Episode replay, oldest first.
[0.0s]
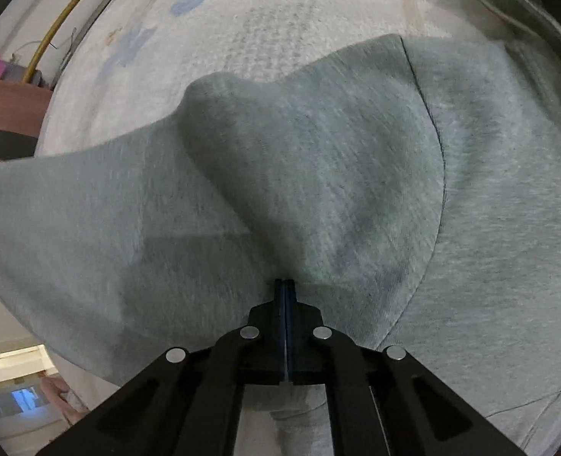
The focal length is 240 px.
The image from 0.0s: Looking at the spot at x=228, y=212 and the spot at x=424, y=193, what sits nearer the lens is the spot at x=424, y=193.
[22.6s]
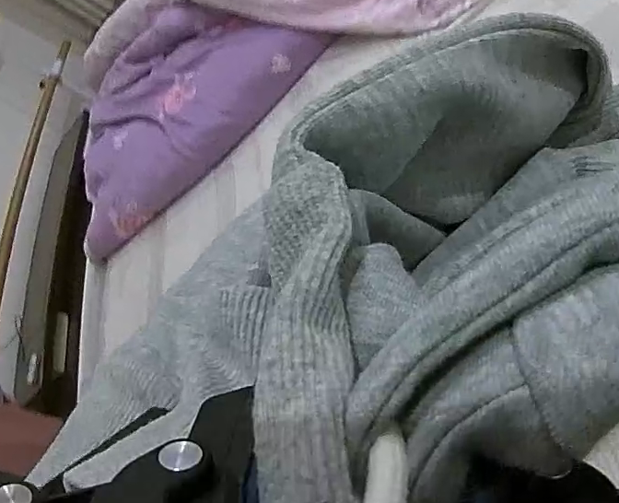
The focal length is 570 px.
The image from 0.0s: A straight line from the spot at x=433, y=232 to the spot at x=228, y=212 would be 4 inches long.
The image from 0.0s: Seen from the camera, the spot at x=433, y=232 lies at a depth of 4 inches.
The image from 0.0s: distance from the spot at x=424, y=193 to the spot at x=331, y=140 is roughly 2 inches
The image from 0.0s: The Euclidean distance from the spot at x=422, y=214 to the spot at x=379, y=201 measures 1 inch.
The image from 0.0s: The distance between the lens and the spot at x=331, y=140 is 4 inches.
